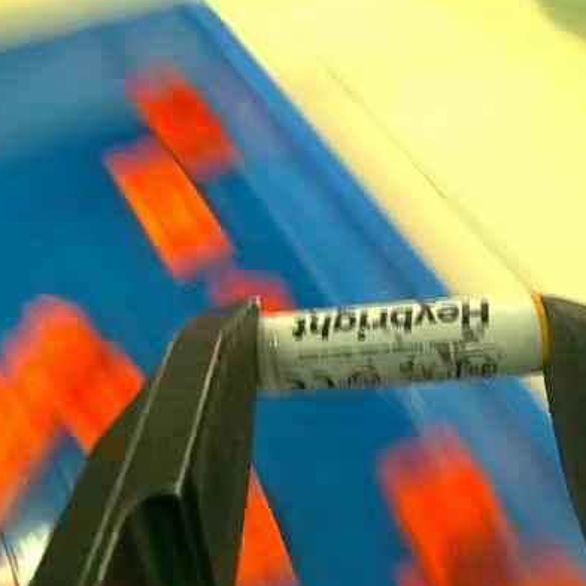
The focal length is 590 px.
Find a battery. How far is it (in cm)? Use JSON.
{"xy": [397, 342], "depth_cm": 9.5}
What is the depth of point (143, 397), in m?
0.07
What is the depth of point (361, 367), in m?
0.10
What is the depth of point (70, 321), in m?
0.24
